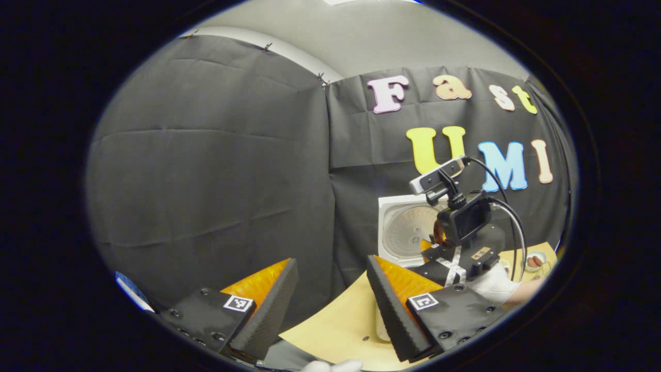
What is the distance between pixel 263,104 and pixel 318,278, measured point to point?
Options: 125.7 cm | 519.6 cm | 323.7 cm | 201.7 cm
125.7 cm
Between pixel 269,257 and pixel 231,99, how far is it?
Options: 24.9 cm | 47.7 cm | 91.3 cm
91.3 cm
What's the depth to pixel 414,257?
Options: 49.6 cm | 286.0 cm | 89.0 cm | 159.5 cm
49.6 cm
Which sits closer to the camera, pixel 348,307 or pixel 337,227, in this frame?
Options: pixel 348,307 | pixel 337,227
pixel 348,307
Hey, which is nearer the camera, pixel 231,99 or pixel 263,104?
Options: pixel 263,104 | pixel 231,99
pixel 231,99
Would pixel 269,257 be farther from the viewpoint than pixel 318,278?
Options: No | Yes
No
